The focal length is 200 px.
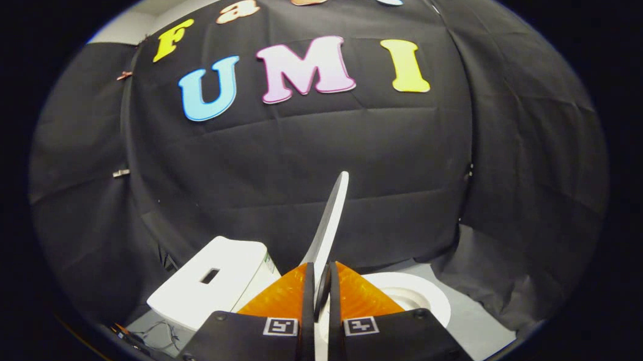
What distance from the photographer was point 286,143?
2.597ft

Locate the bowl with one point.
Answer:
(415, 295)

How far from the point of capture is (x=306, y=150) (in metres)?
0.796

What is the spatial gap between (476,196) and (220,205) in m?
1.330

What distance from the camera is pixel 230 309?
284 millimetres

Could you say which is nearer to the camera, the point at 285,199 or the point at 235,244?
the point at 235,244

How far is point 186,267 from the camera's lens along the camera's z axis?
1.294 feet

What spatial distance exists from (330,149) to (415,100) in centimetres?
43.5

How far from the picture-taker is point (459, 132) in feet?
2.336

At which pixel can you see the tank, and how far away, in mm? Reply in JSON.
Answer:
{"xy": [210, 283], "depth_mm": 356}

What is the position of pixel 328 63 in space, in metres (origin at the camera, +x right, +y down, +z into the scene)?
(0.029, -0.549, 0.665)

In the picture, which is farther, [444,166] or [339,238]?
[339,238]

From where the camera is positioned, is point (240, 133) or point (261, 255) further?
point (240, 133)

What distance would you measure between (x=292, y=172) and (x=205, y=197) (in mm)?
515

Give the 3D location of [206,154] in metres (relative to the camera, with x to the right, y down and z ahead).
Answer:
(-0.550, -0.146, 0.821)

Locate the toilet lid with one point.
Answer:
(331, 218)

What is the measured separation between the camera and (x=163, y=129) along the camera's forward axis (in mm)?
771

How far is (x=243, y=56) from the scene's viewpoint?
663mm

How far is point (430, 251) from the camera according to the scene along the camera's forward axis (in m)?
0.986

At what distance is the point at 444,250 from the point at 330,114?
1123 millimetres
